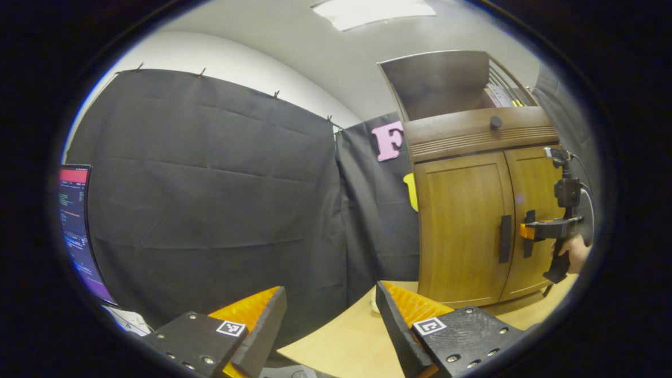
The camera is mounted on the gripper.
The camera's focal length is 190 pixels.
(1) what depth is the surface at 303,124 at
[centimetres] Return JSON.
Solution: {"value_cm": 155.8}
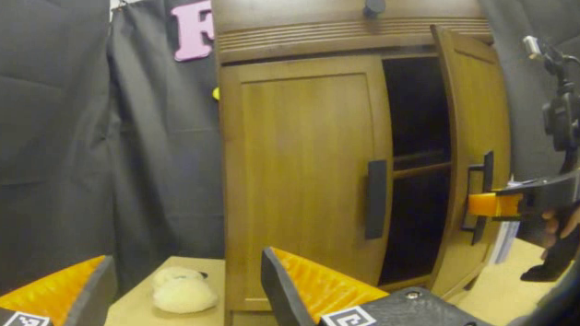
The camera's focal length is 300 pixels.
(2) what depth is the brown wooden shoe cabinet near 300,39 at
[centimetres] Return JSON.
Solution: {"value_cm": 44.6}
